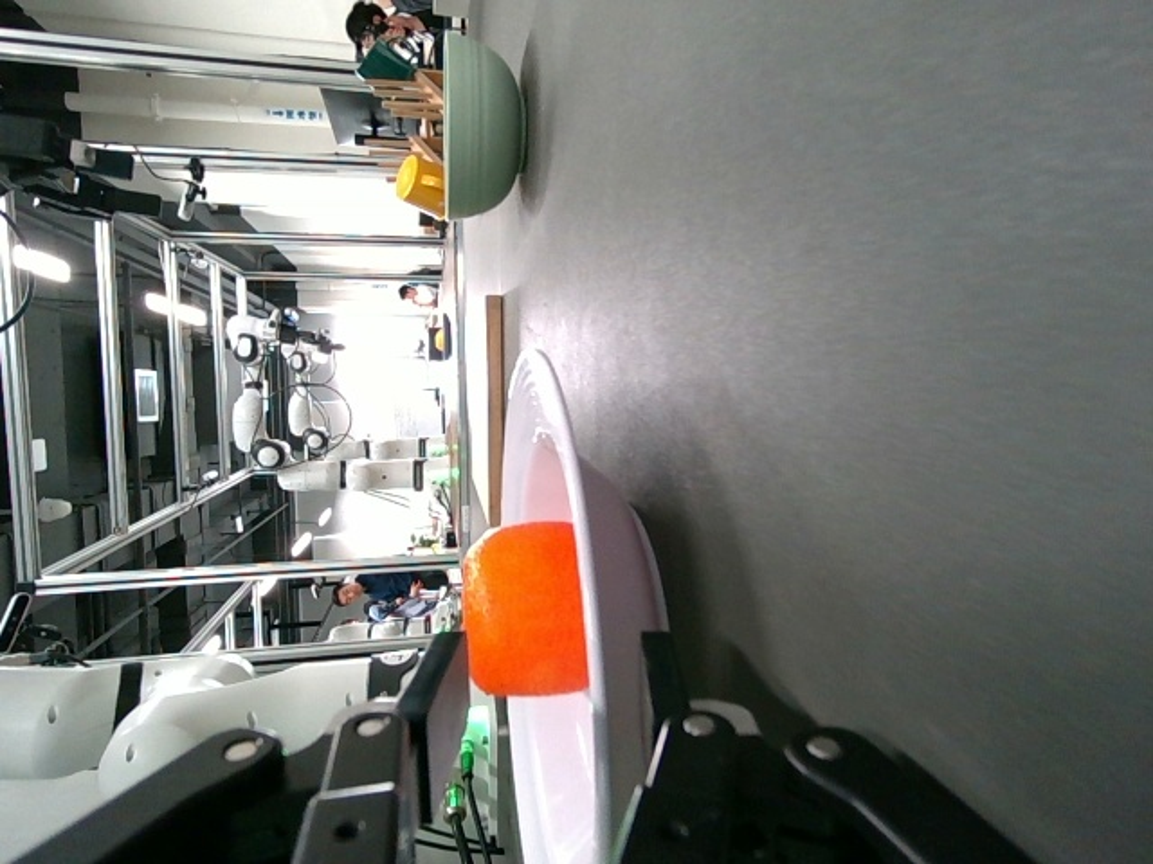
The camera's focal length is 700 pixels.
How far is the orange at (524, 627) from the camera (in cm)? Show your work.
Physical size ≈ 4.9 cm
Edges: (515, 524), (530, 694)
Apparent size = √((530 - 515)² + (694 - 524)²) = 171 px
Depth = focal length · physical size / apparent size = 700 · 4.9 / 171 = 20.1 cm
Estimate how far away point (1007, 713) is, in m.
0.09
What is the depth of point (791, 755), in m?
0.11
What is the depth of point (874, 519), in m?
0.11
